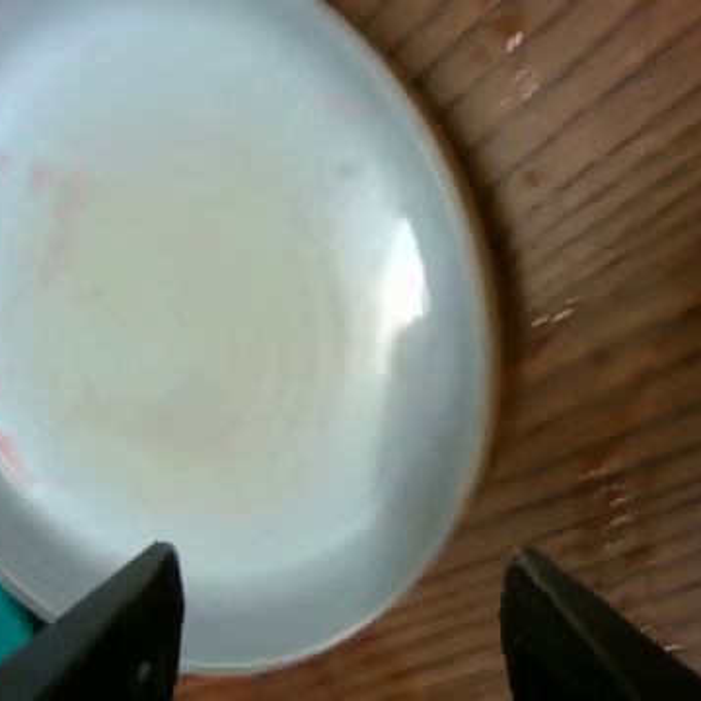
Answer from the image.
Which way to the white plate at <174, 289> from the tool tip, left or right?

Left for the white plate at <174, 289>.

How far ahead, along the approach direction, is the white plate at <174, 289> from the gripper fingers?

9 centimeters in the pointing direction.

